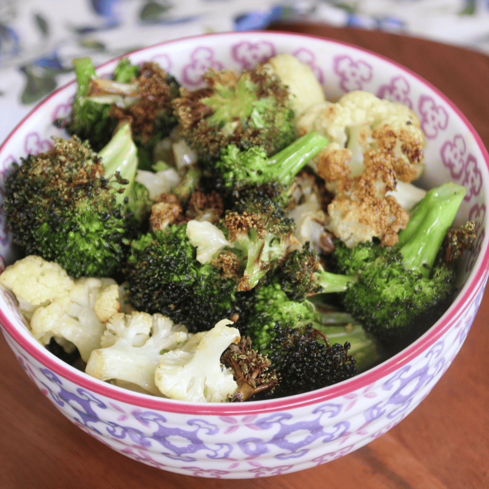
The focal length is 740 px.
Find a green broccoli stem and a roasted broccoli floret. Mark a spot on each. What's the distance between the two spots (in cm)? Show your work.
Green broccoli stem: at (430, 225), depth ≈ 22.4 cm
Roasted broccoli floret: at (408, 274), depth ≈ 21.6 cm
Gap in the image plane ≈ 1.6 cm
Depth gap = 22.4 - 21.6 = 0.8 cm
Distance = sqrt(gap in the image plane^2 + depth gap^2) = sqrt(1.6^2 + 0.8^2) = 1.8 cm
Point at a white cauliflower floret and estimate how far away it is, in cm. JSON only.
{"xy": [370, 131], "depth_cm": 24.0}
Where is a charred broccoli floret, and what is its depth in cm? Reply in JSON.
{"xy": [75, 205], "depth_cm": 21.5}
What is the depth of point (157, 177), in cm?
24.0
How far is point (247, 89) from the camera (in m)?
0.236
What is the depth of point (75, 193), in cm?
21.6
